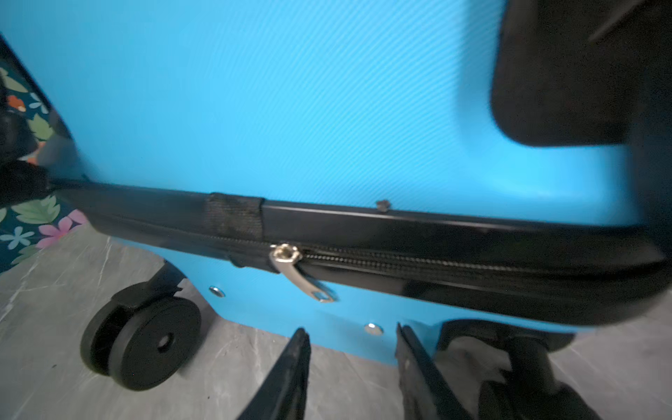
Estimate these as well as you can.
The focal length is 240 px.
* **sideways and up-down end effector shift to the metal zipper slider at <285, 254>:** left: 0.024 metres, then up: 0.028 metres
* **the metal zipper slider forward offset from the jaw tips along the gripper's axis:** 0.015 metres
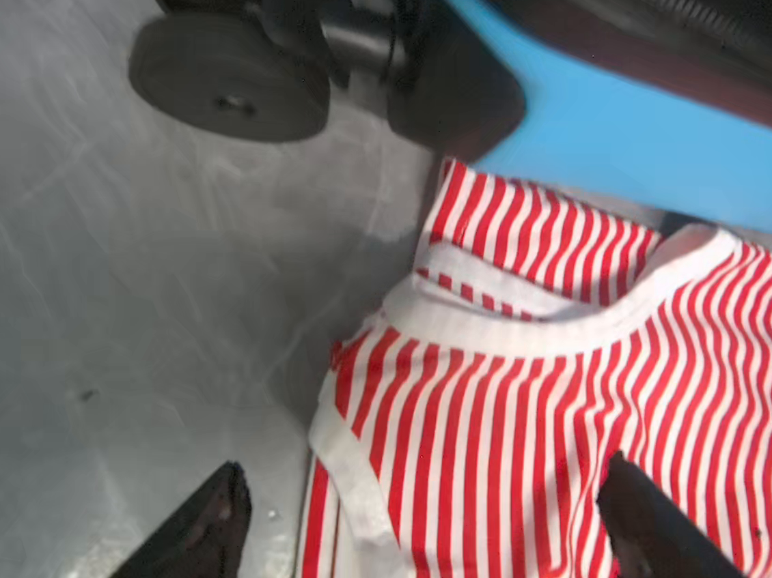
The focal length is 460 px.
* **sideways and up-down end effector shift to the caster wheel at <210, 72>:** left: 0.060 metres, then up: 0.067 metres
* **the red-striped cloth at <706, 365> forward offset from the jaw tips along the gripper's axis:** 0.096 metres
